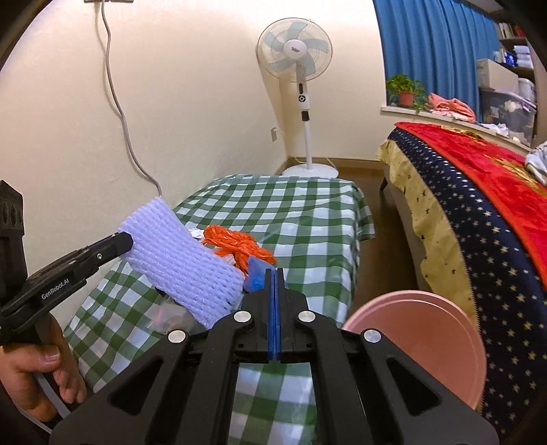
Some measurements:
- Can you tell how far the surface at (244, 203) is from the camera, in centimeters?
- 54.7 centimeters.
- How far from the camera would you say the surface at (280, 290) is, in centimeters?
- 10.0 centimeters.
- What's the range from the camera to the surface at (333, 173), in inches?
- 54.9 inches.
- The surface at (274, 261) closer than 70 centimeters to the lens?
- Yes.
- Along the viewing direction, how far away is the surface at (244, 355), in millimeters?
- 65 millimeters.
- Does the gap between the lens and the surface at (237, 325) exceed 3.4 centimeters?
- Yes.
